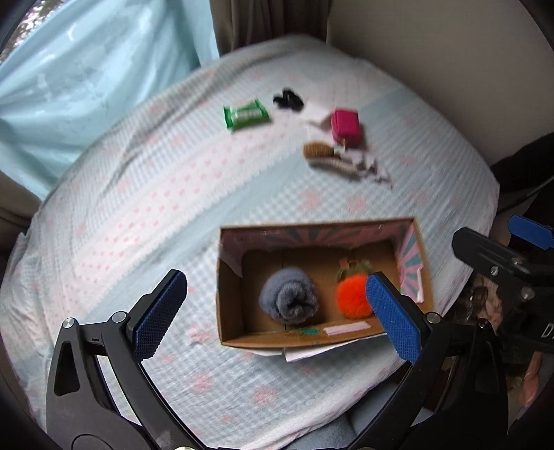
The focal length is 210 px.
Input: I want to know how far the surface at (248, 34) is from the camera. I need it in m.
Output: It's about 0.646 m away.
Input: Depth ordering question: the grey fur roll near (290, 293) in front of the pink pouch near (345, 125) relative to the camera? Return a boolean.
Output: true
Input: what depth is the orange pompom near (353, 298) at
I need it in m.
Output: I'd estimate 0.294 m.
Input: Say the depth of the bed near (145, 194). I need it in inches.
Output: Depth: 17.7 in.
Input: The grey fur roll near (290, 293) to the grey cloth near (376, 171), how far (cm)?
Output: I get 32.6 cm.
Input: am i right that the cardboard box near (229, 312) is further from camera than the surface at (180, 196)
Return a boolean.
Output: false
